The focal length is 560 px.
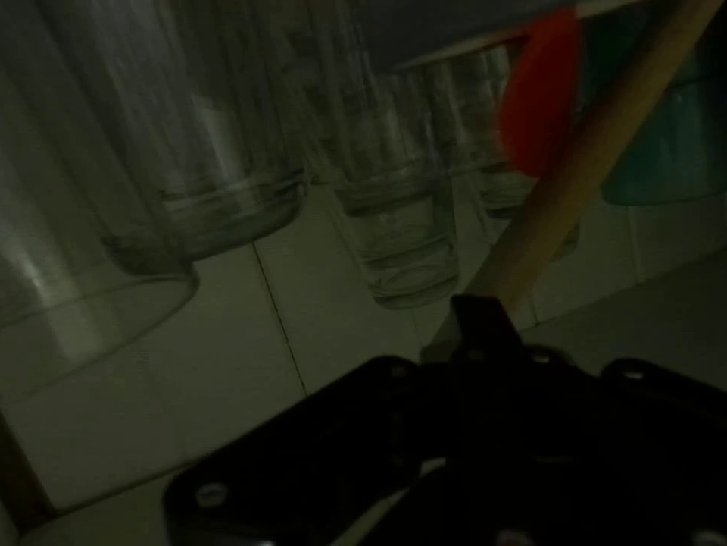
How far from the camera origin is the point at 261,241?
32.2 centimetres

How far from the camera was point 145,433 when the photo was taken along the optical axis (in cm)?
33.1

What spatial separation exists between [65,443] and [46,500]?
37 millimetres

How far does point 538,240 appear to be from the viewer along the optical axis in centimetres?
17.0

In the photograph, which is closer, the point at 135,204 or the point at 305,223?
the point at 135,204

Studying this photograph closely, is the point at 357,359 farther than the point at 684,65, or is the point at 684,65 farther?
the point at 357,359

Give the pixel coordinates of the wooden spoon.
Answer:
(564, 189)

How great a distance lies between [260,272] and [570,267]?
202mm

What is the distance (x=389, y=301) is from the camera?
30.6 centimetres

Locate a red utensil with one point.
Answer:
(541, 98)

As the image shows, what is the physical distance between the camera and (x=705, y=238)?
38.7 cm

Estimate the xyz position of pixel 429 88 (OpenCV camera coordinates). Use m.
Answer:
(0.030, -0.086, 0.258)

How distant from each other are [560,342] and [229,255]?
0.21 metres

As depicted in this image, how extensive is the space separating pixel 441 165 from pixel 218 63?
0.442 feet

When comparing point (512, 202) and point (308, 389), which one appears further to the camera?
point (308, 389)

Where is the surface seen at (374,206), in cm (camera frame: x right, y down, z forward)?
(0.6, -3.4, 28.2)

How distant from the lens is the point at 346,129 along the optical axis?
10.39 inches

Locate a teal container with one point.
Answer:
(677, 145)

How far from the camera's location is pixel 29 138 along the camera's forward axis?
0.452ft

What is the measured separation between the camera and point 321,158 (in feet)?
0.92
